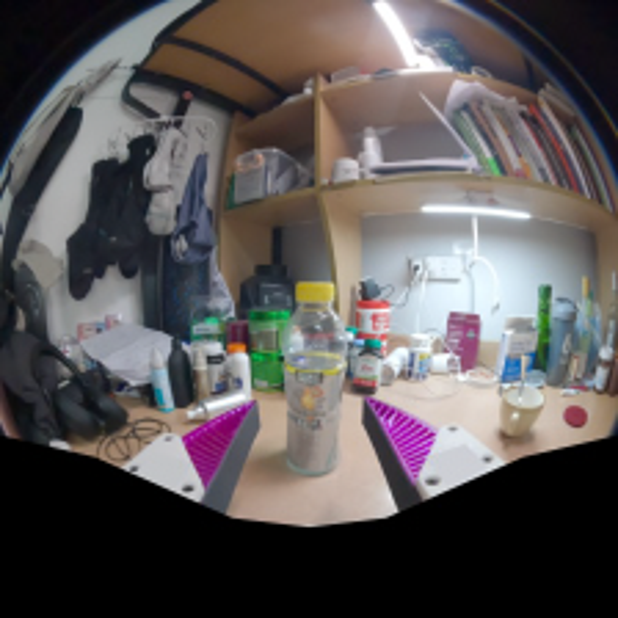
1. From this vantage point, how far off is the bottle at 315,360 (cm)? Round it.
23
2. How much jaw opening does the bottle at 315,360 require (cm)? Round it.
6
